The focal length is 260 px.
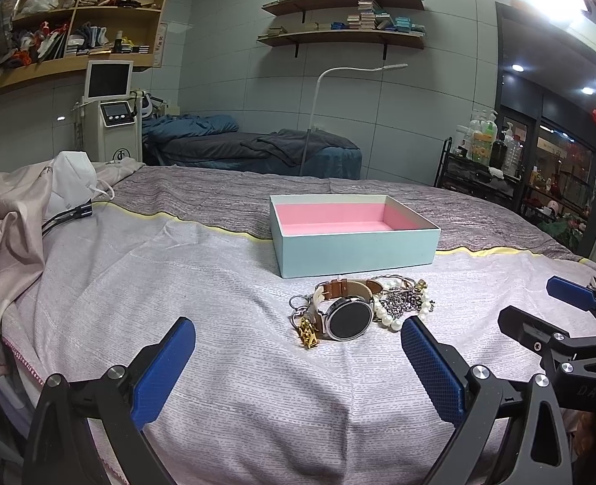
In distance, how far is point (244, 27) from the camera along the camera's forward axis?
1677 millimetres

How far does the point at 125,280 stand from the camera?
21.6 centimetres

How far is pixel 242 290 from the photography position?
0.228 meters

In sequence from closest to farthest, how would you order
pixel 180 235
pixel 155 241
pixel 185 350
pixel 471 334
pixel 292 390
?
pixel 185 350, pixel 292 390, pixel 471 334, pixel 155 241, pixel 180 235

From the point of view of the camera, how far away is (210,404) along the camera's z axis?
0.432 ft

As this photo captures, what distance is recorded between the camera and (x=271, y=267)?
0.931 ft

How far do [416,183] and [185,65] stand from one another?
273.3cm

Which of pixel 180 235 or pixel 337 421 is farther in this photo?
pixel 180 235

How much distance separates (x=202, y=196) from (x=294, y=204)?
0.212 meters

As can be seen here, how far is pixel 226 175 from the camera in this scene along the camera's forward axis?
628 millimetres

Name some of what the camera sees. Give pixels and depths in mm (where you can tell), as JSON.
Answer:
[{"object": "white mask", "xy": [74, 179]}, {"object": "screen", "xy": [113, 107], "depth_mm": 1078}, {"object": "crumpled beige cloth", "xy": [2, 242]}, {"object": "pale blue box", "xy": [359, 252], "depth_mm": 270}, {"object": "pearl bracelet", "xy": [388, 317]}, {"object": "gold charm", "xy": [308, 334], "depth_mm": 192}]

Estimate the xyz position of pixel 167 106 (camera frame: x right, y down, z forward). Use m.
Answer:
(-1.413, -1.478, 2.231)

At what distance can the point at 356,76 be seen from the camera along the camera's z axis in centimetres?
139.8

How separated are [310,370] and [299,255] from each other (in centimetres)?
12.6

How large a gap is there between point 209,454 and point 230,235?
0.270 metres

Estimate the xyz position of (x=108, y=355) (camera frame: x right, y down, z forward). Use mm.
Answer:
(-144, 85, 140)

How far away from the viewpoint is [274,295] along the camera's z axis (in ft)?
0.777

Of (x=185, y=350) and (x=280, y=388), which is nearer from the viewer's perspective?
(x=185, y=350)
